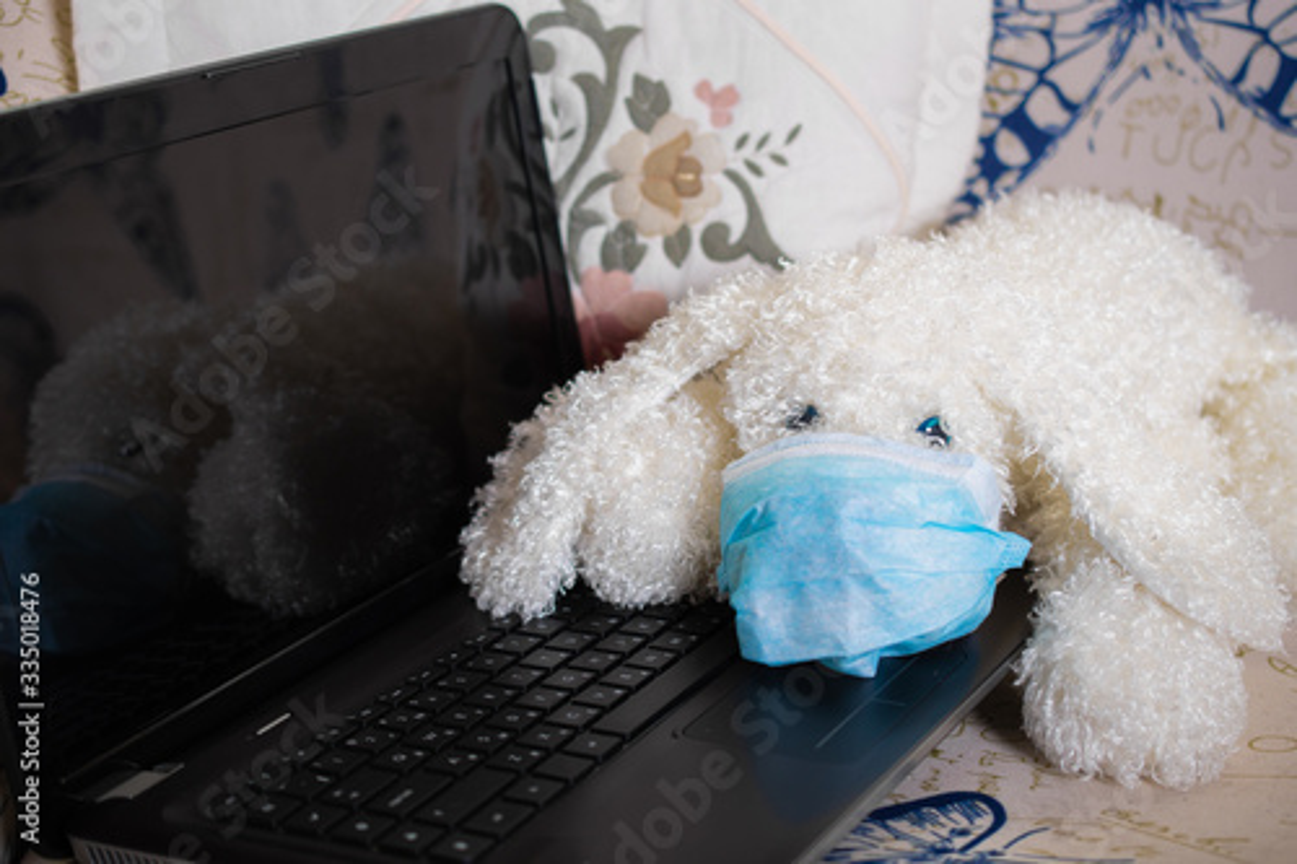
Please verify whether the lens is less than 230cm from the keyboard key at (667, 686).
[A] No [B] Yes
B
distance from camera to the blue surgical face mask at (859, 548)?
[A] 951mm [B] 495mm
A
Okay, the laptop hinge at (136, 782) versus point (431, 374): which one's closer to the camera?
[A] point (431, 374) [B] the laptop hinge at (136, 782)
B
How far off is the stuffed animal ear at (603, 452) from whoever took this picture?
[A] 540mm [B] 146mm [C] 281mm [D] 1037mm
D
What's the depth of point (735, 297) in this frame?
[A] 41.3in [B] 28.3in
A
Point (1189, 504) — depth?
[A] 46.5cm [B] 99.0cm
B
